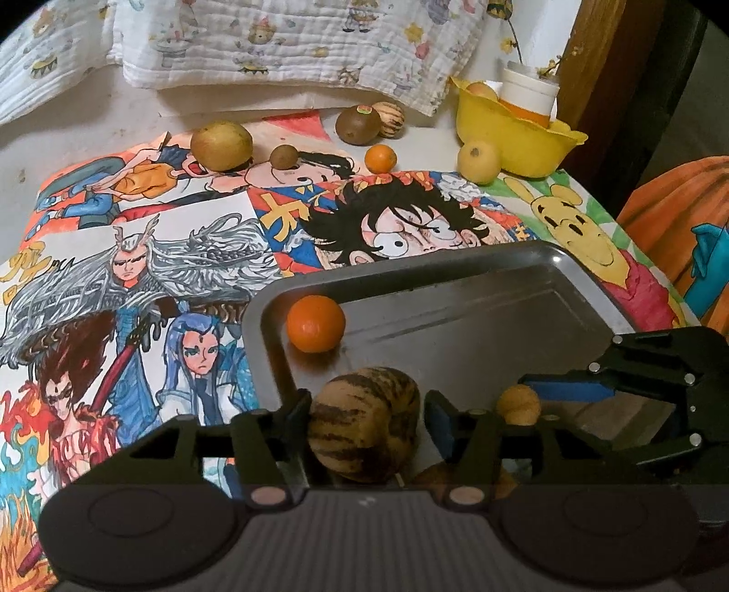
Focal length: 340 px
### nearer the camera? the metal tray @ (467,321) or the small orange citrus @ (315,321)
The small orange citrus.

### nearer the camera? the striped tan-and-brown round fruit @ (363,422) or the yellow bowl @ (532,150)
The striped tan-and-brown round fruit.

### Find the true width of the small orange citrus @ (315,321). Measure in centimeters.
3.2 centimeters.

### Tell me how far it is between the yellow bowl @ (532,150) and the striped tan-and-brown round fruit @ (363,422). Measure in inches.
16.7 inches.

